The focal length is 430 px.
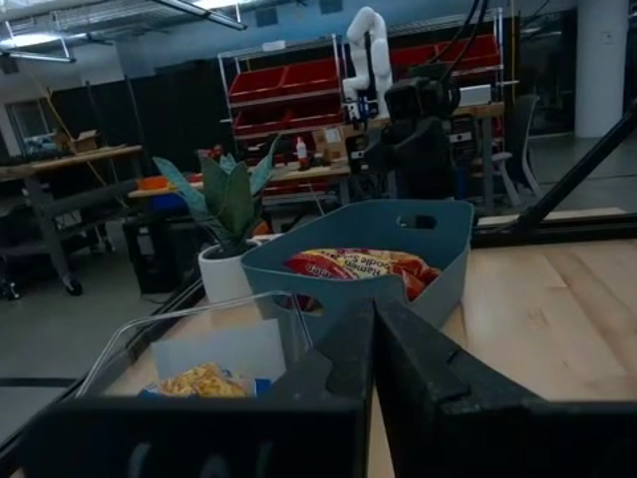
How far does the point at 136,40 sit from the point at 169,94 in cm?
101.4

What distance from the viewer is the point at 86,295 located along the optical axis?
129.25 inches

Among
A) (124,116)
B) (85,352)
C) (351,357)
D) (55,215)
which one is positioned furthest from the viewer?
(124,116)

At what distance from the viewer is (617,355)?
396 mm

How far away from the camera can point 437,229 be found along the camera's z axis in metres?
0.568

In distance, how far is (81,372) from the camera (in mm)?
2208

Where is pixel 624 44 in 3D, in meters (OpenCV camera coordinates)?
(3.113, -1.980, 4.189)

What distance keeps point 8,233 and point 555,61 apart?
5326mm

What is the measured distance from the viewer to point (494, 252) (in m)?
0.682

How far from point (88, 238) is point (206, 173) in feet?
12.643

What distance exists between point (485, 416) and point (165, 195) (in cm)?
320.0

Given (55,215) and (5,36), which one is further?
(5,36)

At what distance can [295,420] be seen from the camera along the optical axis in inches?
1.38

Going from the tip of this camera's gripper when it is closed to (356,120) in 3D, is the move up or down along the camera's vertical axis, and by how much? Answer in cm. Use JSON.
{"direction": "up", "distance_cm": 77.8}

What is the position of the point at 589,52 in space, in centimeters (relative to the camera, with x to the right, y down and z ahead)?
(280.5, -192.9, 427.7)

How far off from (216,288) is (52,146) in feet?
13.624

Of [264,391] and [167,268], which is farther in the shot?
[167,268]

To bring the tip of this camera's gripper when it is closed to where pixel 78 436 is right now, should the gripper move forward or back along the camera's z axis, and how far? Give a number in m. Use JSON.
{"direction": "back", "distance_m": 0.073}

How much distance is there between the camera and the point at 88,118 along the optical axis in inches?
187.46

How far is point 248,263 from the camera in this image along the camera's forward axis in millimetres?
468

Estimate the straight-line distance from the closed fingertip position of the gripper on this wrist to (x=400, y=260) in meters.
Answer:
0.351

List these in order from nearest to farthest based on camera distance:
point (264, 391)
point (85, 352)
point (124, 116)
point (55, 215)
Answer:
point (264, 391), point (85, 352), point (55, 215), point (124, 116)

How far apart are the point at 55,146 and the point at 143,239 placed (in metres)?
1.678

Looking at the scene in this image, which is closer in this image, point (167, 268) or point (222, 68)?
point (167, 268)

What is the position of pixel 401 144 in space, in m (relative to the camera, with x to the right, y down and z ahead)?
(0.108, -0.122, 0.551)

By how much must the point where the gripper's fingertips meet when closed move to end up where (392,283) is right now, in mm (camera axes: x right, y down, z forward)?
(51, 20, 278)

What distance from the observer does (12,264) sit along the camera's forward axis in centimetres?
360.4
